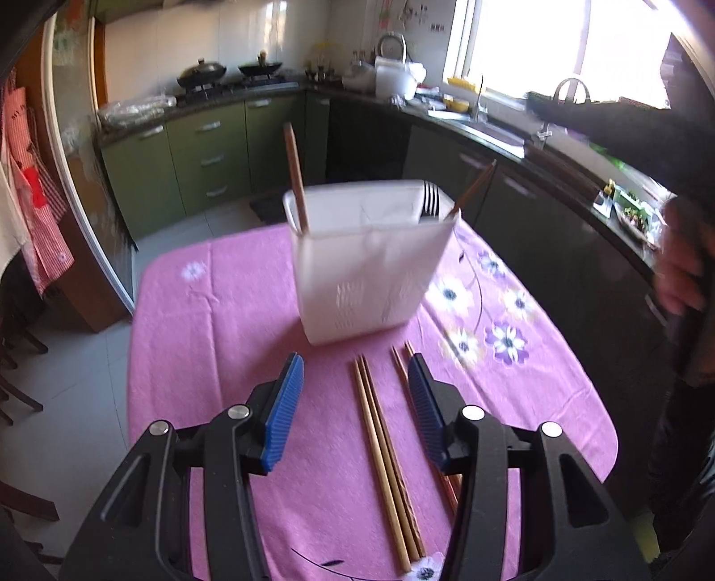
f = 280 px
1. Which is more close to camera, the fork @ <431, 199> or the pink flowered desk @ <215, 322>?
The fork
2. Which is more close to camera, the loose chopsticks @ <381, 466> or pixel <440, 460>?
Pixel <440, 460>
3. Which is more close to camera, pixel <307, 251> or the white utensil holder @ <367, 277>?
Pixel <307, 251>
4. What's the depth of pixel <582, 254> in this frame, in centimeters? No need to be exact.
62 centimeters
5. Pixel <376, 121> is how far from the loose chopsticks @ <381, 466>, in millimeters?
1280 millimeters
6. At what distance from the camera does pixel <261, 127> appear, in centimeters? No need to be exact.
139 centimeters
